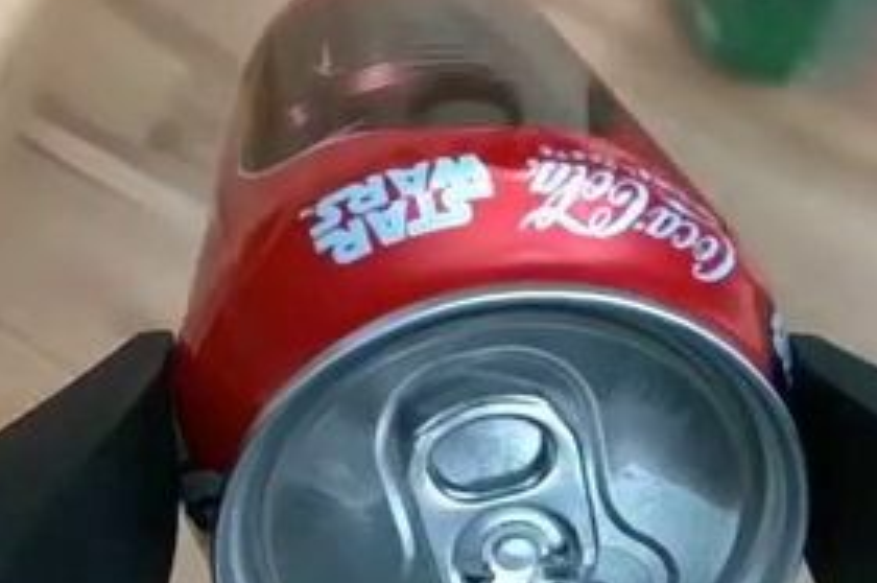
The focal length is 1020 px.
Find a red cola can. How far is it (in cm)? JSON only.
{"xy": [496, 468], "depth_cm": 8.9}
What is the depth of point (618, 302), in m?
0.083
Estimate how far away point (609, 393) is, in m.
0.087
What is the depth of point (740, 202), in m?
0.334
